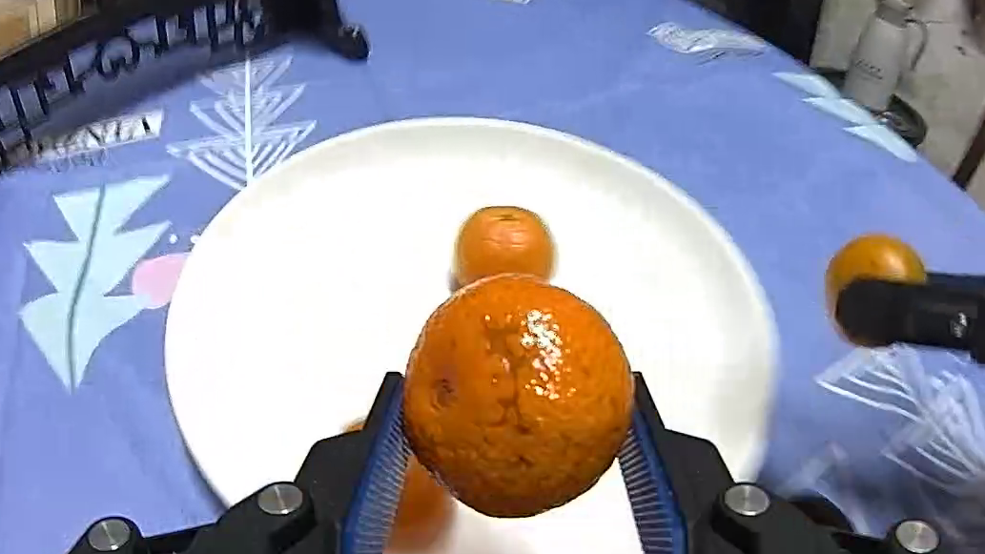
### is the mandarin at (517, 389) more than 10 cm across
[A] No
[B] Yes
[A]

### Depth relative to the camera, the white plate at (310, 285) vs the mandarin: closer or farther?
[A] closer
[B] farther
[B]

### Keeping the mandarin where it is, which way must the white plate at (310, 285) be moved to reach it, right or left?
[A] right
[B] left
[A]

